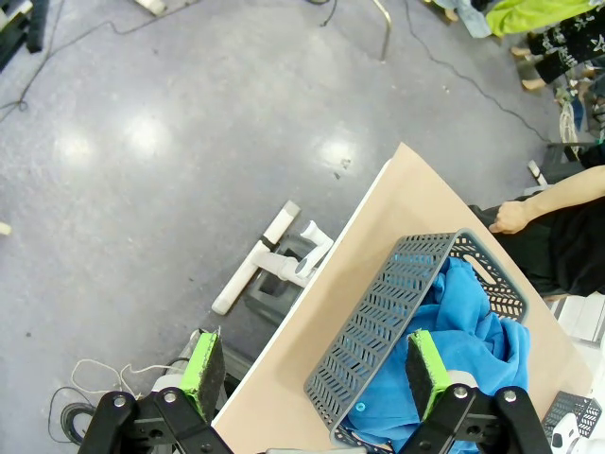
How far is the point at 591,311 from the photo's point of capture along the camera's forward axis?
155.9cm

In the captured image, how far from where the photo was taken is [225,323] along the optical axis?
49.51 inches

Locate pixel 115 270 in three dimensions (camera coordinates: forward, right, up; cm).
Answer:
(112.3, -69.5, -15.9)

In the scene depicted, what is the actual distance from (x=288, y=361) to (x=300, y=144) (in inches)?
40.84

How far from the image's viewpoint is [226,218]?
125.6cm

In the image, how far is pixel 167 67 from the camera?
1.17m

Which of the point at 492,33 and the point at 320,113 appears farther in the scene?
the point at 492,33

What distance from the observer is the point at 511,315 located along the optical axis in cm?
46.0

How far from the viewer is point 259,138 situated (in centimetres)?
129.2

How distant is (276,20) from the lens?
4.299ft

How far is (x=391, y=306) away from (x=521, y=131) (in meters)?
2.07

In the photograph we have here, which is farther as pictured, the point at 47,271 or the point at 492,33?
the point at 492,33

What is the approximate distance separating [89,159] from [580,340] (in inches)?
107.25

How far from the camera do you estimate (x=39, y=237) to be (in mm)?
1019

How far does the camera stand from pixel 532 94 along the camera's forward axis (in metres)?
1.93

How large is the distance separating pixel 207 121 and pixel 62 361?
1116 mm

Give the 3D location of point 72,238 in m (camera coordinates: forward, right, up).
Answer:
(1.067, -0.862, -0.041)

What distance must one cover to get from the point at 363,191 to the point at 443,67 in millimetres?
890

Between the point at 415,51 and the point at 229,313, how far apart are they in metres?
1.53

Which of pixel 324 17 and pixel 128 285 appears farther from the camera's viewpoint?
pixel 324 17

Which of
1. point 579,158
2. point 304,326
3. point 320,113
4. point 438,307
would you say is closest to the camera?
point 438,307

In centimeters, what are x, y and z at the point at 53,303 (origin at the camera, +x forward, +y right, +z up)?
(103.6, -95.8, -28.7)

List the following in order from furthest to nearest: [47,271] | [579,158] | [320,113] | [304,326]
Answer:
1. [579,158]
2. [320,113]
3. [47,271]
4. [304,326]
